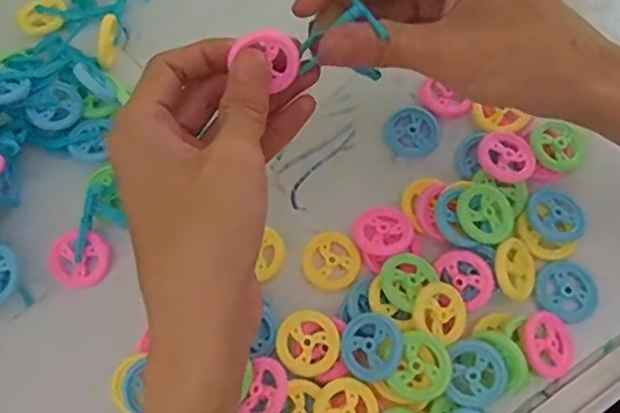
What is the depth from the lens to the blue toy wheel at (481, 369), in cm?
26.3
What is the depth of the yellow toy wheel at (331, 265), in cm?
29.6
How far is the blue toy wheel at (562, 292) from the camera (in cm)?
28.6
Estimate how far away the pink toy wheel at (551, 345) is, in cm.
27.3
